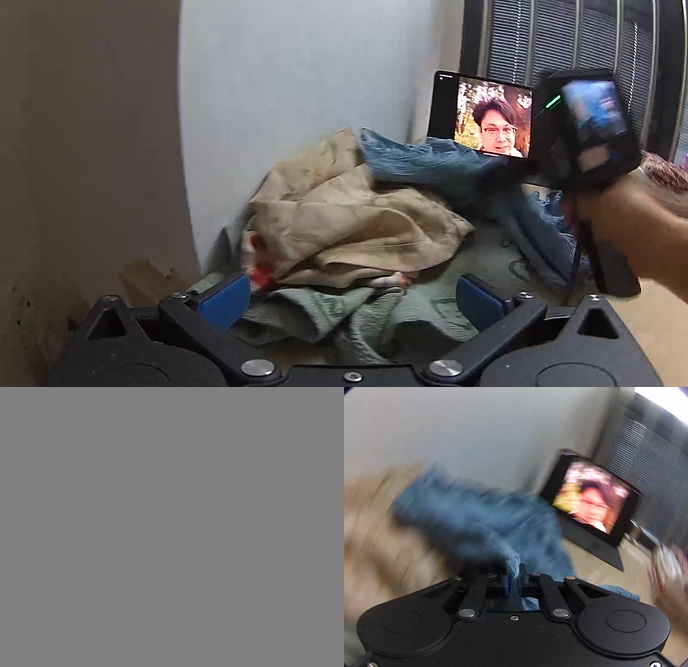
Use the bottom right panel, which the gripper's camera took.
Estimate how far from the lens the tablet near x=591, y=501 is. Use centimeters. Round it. About 42 centimeters from the camera.
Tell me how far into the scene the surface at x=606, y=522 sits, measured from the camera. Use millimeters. The depth is 406 millimeters.
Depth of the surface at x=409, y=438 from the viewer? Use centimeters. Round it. Somewhere near 17 centimeters.
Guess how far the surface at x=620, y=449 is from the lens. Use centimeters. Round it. Around 49 centimeters.
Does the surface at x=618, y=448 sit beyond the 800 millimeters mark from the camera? No
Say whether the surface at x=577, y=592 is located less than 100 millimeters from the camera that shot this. Yes
